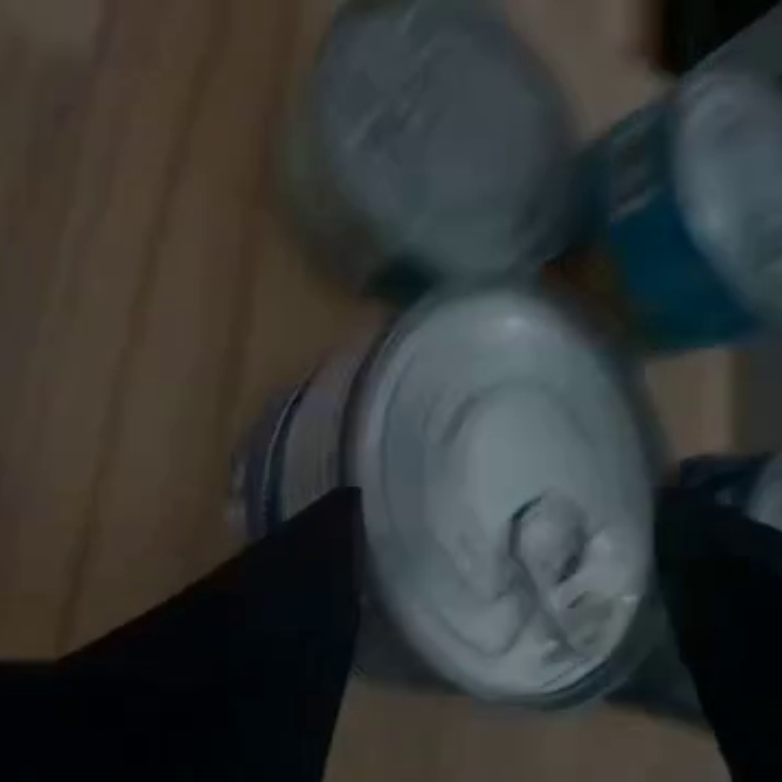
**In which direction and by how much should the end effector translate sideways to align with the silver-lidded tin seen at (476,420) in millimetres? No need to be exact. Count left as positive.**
+3

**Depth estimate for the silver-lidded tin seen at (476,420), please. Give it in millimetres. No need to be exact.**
146

